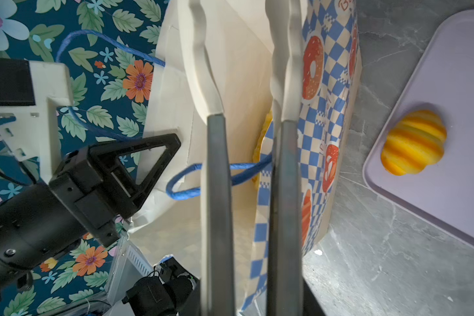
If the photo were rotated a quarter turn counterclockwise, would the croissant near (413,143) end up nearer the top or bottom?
Top.
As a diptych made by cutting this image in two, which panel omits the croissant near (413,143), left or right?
Left.
